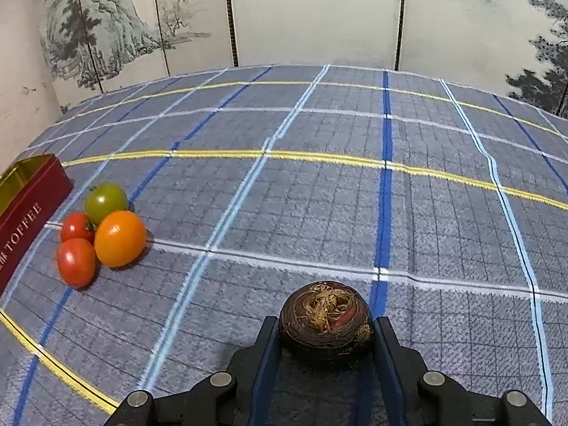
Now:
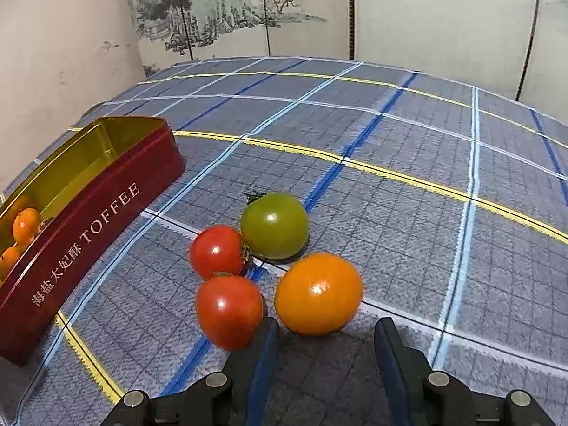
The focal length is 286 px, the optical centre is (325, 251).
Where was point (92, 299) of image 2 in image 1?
[15, 289]
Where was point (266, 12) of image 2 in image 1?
[161, 36]
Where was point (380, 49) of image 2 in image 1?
[260, 51]
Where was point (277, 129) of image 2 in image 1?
[136, 142]
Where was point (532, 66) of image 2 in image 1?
[408, 34]
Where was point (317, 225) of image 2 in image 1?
[141, 202]
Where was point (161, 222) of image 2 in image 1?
[55, 227]
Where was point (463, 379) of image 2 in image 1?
[218, 283]
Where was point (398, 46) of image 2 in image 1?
[276, 45]
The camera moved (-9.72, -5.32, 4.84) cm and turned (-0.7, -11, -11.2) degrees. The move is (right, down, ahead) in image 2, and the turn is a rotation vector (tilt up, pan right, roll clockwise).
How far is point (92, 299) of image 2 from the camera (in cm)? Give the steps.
In image 1: (15, 289)
Lens distortion: too large to triangulate
Depth: about 14.3 cm
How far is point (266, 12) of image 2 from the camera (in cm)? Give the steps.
In image 1: (161, 36)
Lens distortion: too large to triangulate
Depth: about 82.7 cm
